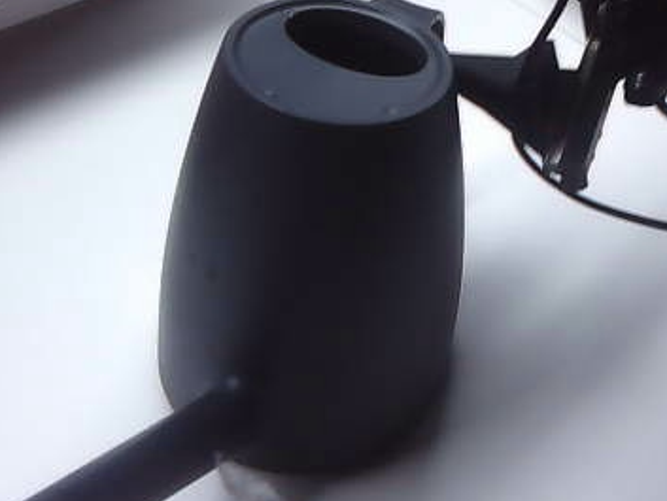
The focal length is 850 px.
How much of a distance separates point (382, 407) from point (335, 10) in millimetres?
163

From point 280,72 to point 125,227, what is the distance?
0.199 metres

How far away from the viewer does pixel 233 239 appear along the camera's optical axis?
30.6cm

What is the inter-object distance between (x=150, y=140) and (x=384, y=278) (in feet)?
0.770

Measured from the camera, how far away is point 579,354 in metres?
0.424

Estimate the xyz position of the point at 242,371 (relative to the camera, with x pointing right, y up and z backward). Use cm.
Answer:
(-3.5, -4.7, -34.0)

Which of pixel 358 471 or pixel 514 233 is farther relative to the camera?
pixel 514 233

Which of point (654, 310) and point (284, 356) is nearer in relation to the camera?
point (284, 356)

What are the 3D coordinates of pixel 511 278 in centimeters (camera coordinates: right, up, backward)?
(9.4, -1.5, -45.1)

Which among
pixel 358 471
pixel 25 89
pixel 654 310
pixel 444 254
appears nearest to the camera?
pixel 444 254

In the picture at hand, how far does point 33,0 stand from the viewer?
1.863 ft

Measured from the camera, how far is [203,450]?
32.7 centimetres

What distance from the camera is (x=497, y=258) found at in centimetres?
46.0

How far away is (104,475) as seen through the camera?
12.14 inches

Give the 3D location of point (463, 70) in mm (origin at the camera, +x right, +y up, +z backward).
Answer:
(56, 77, -363)

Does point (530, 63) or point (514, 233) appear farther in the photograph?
point (514, 233)

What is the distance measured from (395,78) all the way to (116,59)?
0.988 ft

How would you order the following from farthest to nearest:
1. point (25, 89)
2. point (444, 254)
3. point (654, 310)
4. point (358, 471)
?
point (25, 89) → point (654, 310) → point (358, 471) → point (444, 254)

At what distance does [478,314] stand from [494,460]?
0.078 metres

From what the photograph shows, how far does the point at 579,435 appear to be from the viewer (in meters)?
0.396

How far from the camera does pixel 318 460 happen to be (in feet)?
1.215

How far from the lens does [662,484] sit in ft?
1.258

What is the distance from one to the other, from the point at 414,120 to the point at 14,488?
226 millimetres
